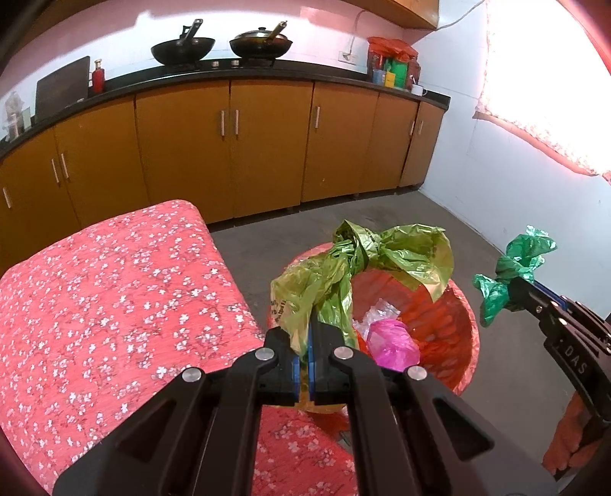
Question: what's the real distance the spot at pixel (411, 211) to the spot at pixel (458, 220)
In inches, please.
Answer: Roughly 17.1 inches

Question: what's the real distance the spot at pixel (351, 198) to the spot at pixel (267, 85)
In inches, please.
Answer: Roughly 36.8 inches

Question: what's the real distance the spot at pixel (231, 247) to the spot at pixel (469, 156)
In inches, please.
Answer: Roughly 66.9 inches

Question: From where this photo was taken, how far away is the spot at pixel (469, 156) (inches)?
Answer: Roughly 51.9 inches

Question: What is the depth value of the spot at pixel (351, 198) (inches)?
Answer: Roughly 60.1 inches

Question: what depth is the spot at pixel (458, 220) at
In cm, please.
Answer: Roughly 153.4 centimeters

